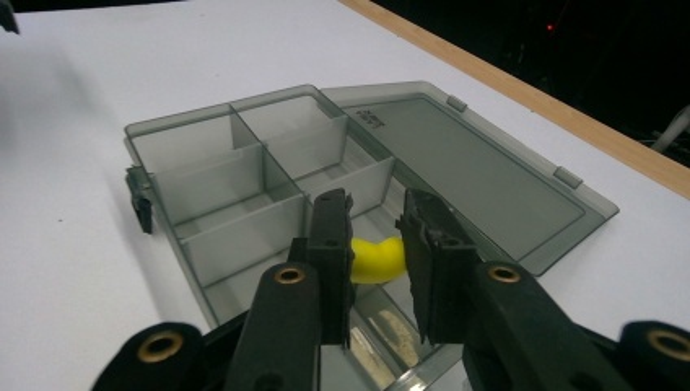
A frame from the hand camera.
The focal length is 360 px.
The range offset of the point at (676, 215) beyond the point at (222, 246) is 9.9 centimeters.
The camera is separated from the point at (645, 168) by 34.6 centimeters.
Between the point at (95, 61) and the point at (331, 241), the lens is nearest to the point at (331, 241).
